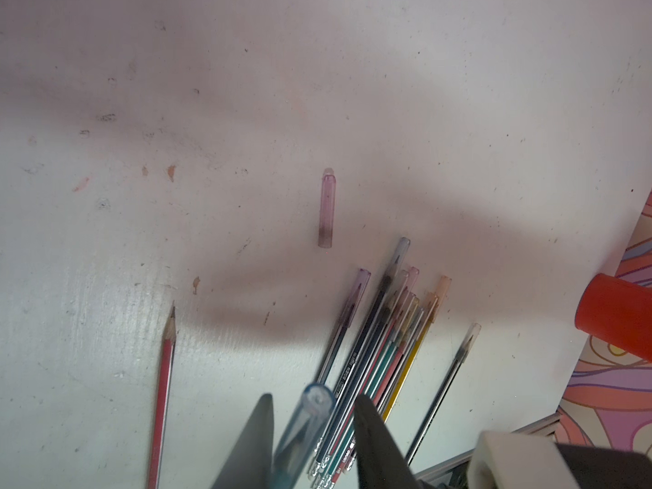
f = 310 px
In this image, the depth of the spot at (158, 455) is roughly 201mm.
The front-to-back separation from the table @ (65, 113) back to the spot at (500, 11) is 125mm.
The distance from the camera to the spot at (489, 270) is 359mm.
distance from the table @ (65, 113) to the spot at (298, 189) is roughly 122mm
